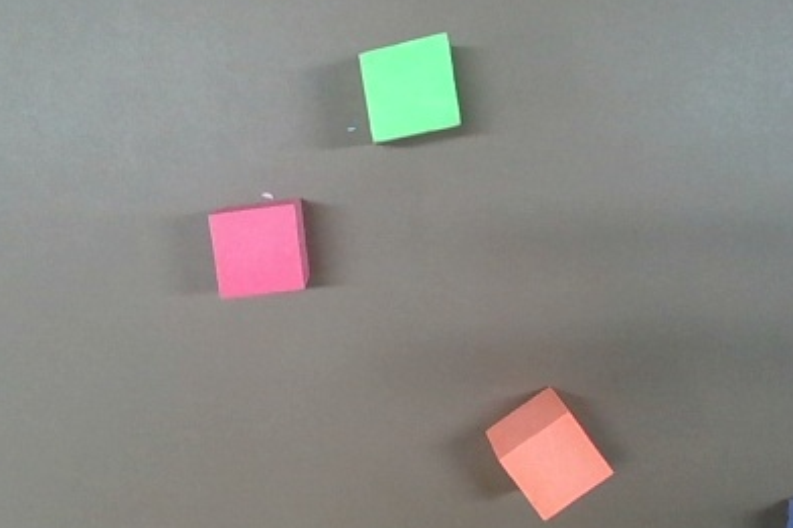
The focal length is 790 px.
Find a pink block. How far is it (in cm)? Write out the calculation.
Position in the image: (257, 239)
Edges: (255, 205), (265, 294)
Apparent size = sqrt((265 - 255)**2 + (294 - 205)**2) = 90 px
Physical size ~ 6.1 cm
Depth = focal length * physical size / apparent size = 790 * 6.1 / 90 = 53.5 cm
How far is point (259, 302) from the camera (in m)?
0.61
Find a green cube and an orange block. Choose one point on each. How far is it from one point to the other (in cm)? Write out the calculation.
Green cube: pixel (411, 94), depth ~ 51.7 cm
Orange block: pixel (545, 452), depth ~ 56.5 cm
Difference across the image ~ 26.5 cm
Depth difference = 56.5 - 51.7 = 4.8 cm
Distance = sqrt(difference across the image**2 + depth difference**2) = sqrt(26.5**2 + 4.8**2) = 26.9 cm
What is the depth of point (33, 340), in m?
0.61
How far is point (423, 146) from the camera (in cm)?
58.1
